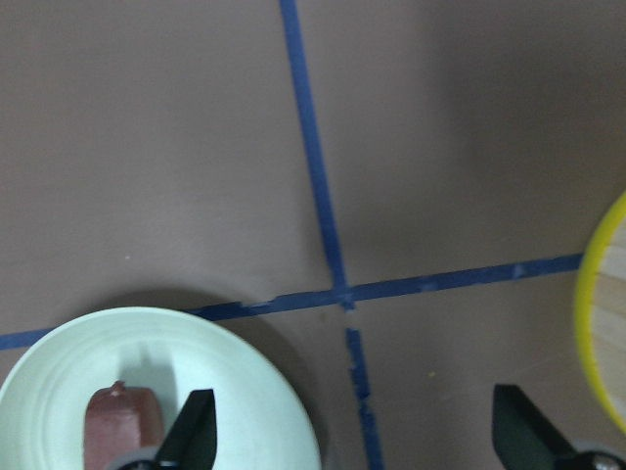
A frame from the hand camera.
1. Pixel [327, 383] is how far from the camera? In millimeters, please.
roughly 287 mm
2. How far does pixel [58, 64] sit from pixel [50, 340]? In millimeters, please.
roughly 168 mm
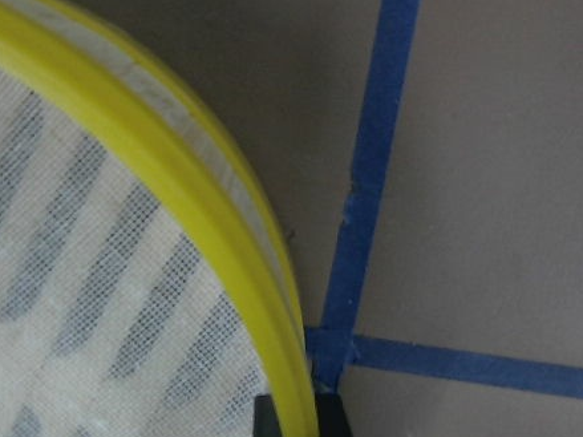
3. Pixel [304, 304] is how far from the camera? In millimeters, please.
roughly 184 mm
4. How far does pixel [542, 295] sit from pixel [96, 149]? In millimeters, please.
roughly 132 mm
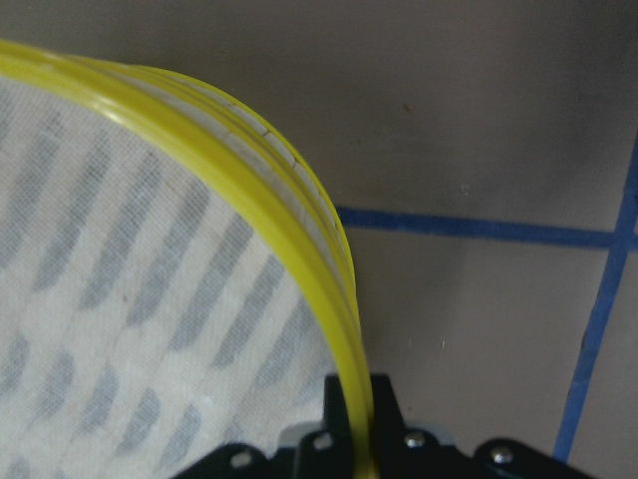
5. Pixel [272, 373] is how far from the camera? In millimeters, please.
roughly 153 mm
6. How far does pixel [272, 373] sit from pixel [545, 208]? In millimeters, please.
roughly 165 mm
